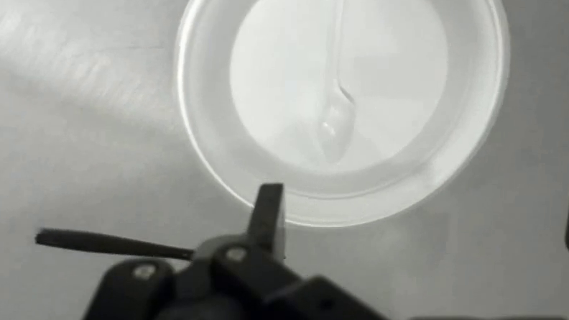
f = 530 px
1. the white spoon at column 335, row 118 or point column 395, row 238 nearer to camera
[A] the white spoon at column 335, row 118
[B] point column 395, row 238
A
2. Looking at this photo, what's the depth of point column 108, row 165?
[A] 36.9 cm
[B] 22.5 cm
A
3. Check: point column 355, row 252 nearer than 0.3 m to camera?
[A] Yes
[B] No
B
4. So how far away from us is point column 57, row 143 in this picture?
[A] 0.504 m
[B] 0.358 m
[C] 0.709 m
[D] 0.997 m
B
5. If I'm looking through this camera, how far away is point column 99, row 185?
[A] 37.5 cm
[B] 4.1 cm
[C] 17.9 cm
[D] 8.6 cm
A
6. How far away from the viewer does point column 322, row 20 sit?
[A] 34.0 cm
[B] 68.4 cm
A
